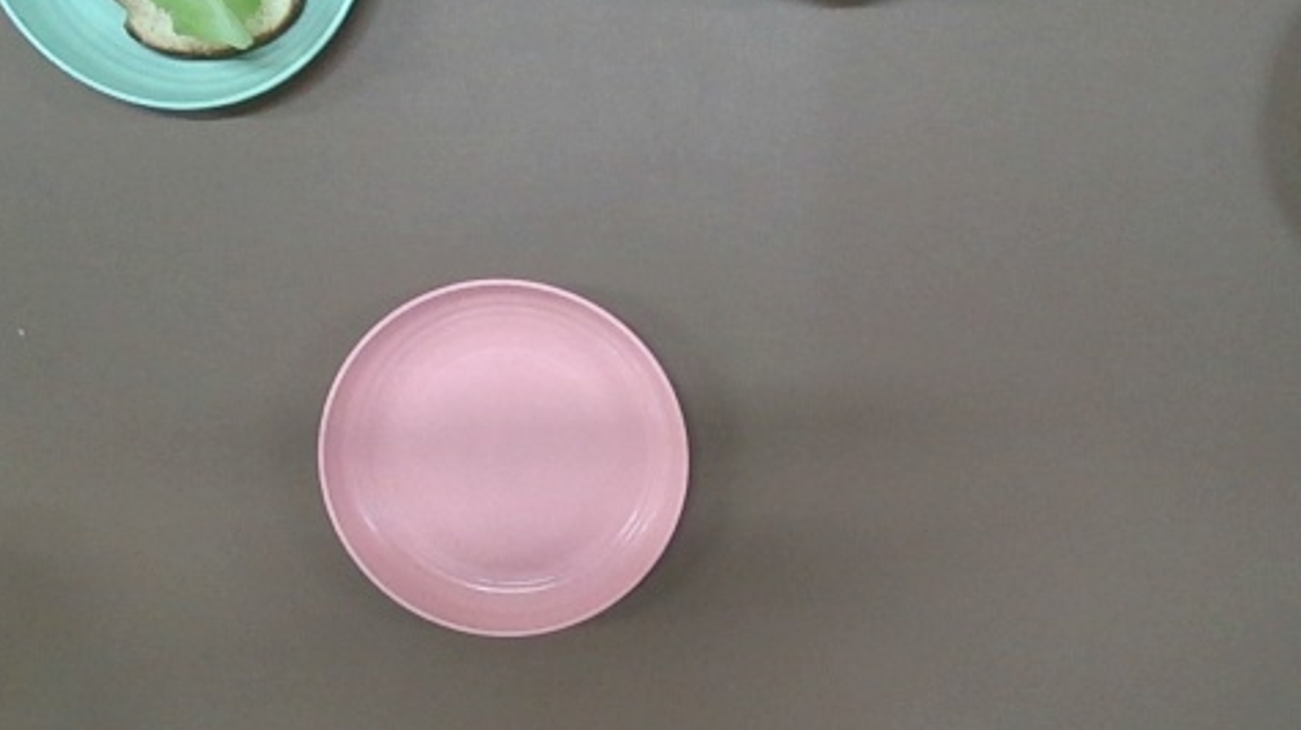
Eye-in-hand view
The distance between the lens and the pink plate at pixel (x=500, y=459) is 592 mm.
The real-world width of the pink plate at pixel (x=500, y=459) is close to 199 mm.
